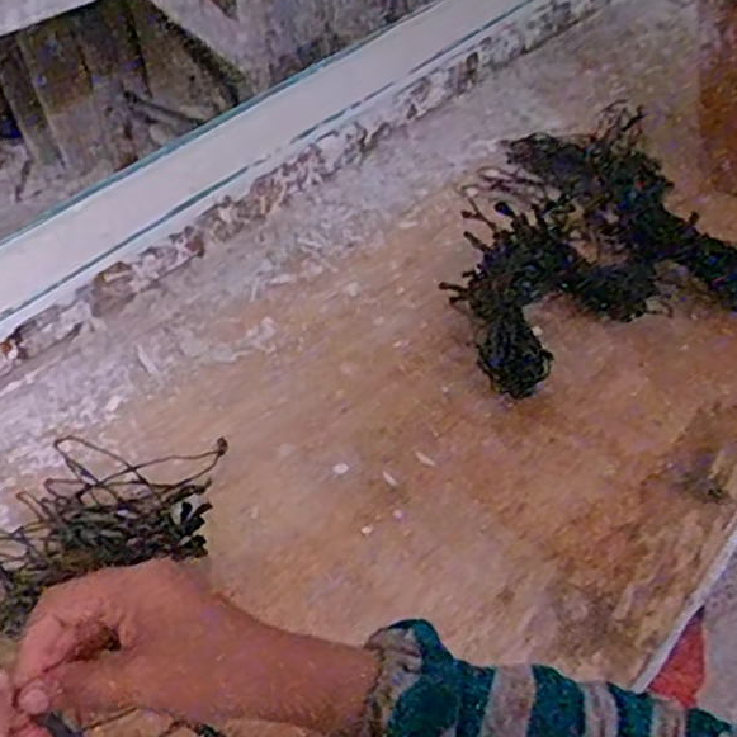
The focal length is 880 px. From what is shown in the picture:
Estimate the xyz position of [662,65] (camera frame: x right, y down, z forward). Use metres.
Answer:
(0.325, -0.335, 0.982)

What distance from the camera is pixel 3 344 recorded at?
2.140 feet

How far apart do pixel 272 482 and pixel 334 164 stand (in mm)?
381

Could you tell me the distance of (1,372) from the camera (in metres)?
0.656

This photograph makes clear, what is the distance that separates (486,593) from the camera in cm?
52.2

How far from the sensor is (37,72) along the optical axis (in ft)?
7.651

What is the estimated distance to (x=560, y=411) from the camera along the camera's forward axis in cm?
63.0

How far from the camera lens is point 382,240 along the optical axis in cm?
79.9

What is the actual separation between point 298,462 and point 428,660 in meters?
0.223

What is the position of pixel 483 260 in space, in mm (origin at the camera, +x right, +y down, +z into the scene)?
(93, -87, 709)

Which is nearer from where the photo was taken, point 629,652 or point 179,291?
point 629,652

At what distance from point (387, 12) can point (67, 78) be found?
87.6 centimetres

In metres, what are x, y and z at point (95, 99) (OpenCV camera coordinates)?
(-0.750, -0.739, 2.397)

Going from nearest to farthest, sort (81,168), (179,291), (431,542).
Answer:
1. (431,542)
2. (179,291)
3. (81,168)

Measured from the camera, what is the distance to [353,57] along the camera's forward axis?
0.842 m

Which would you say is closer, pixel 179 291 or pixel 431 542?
pixel 431 542

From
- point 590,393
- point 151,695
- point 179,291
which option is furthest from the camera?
point 179,291

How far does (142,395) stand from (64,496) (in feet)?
0.354

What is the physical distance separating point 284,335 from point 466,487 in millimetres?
204

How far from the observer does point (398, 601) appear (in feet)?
1.711

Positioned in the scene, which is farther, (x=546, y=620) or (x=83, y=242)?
(x=83, y=242)

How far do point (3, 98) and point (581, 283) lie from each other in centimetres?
218.3

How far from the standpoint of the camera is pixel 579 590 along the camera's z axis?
52.4cm
